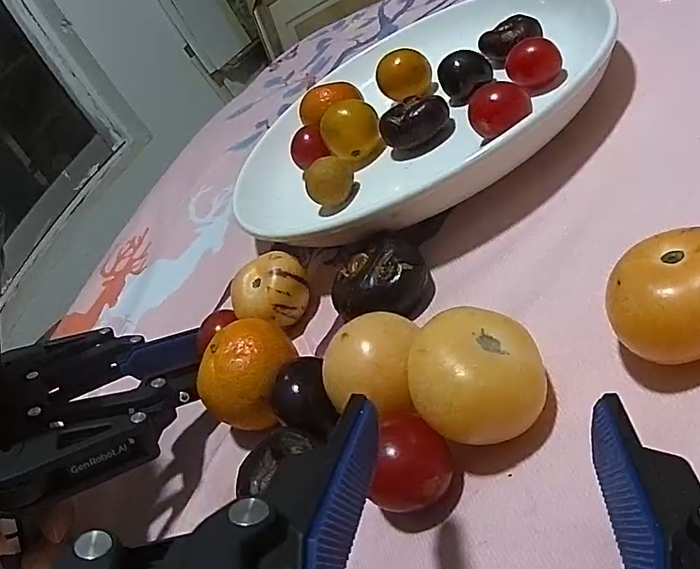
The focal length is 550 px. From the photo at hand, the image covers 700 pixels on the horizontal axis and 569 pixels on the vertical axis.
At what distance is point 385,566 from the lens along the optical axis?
0.506 feet

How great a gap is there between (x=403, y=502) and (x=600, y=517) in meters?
0.055

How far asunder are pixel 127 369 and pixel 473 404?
7.76 inches

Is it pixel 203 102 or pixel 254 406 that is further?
pixel 203 102

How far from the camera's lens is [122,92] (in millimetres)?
1441

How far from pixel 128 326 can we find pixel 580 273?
338mm

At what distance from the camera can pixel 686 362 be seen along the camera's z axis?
129mm

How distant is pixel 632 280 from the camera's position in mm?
135

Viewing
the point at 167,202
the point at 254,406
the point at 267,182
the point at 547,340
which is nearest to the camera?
the point at 547,340

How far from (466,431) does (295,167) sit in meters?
0.278

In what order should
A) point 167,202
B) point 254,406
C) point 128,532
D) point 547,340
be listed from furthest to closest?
1. point 167,202
2. point 128,532
3. point 254,406
4. point 547,340

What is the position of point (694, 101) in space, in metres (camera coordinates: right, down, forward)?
(0.154, -0.086, 0.205)

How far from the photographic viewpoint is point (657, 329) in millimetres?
127

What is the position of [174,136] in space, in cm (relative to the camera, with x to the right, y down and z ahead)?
(-55.0, -43.2, 156.7)

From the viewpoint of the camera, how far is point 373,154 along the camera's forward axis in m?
0.335

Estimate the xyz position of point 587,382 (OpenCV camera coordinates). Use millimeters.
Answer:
(71, 31, 154)

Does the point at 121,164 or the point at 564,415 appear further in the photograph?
the point at 121,164

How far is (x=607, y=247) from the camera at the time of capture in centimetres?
18.4

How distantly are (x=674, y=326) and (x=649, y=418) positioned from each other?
0.028m

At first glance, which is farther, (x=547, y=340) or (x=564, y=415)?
(x=547, y=340)

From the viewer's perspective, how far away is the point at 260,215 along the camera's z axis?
0.331m

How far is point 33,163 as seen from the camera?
1.542 metres

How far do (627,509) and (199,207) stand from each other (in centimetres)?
45.8
